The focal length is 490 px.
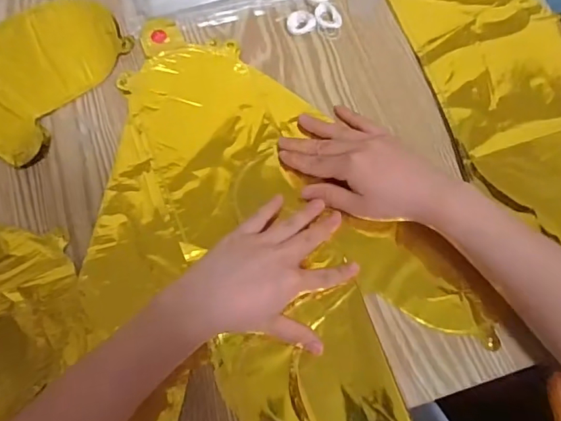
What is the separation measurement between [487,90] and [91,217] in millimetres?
388

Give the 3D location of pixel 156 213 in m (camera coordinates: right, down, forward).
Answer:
(-0.110, 0.003, 0.429)

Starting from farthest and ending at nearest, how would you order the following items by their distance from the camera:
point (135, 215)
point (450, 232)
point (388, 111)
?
point (388, 111) → point (135, 215) → point (450, 232)

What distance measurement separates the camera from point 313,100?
0.475 meters

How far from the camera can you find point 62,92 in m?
0.464

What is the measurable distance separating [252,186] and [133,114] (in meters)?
0.135

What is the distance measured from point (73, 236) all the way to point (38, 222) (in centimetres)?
3.5

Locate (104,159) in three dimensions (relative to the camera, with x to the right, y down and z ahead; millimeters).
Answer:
(-163, -47, 445)

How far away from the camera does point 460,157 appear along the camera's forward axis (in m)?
0.454

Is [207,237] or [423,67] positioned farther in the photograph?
[423,67]

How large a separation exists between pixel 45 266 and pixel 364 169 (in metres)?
0.283

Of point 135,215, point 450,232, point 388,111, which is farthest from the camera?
point 388,111

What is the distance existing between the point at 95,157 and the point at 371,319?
286 mm

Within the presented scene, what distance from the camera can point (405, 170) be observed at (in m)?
0.405

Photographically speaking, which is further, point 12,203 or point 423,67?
point 423,67

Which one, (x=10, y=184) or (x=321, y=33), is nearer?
(x=10, y=184)

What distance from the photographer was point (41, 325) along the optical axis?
1.286ft

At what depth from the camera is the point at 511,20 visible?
0.507 metres

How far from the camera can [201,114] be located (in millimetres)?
460

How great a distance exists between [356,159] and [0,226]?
31.5 cm

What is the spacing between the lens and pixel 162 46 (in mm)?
482

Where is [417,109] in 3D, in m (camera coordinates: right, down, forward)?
(0.130, -0.096, 0.474)

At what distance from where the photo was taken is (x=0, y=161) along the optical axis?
43.8 centimetres
